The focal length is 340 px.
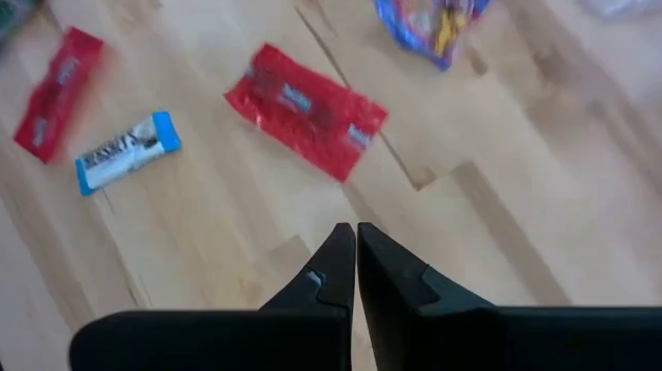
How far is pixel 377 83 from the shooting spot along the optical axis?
24.4 cm

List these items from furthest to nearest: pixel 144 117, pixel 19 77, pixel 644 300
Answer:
pixel 19 77, pixel 144 117, pixel 644 300

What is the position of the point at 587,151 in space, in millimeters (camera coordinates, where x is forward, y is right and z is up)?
(221, 168, 22)

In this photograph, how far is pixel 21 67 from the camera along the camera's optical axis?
0.960 ft

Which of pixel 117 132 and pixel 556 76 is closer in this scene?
pixel 556 76

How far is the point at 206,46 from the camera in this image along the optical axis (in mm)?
267

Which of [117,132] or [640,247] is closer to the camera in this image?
[640,247]

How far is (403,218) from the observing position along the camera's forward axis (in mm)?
237

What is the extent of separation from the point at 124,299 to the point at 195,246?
0.243 feet

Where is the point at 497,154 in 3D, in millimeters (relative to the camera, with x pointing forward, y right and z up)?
(229, 113, 21)

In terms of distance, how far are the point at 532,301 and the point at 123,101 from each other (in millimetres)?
339

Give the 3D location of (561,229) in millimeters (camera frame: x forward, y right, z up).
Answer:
(221, 150, -29)

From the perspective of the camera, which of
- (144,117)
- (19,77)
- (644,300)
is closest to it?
(644,300)

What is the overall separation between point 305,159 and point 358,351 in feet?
0.462

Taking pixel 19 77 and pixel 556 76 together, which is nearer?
pixel 556 76

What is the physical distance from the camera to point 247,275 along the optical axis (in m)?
0.252

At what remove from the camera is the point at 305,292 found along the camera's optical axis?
6.3 centimetres

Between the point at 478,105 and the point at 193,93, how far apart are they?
0.700ft

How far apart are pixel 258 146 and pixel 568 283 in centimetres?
23.1

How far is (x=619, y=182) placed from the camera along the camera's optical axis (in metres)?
0.217

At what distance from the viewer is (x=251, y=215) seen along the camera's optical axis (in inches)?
10.01

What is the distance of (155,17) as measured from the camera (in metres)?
0.275

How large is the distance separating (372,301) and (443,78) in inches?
7.73
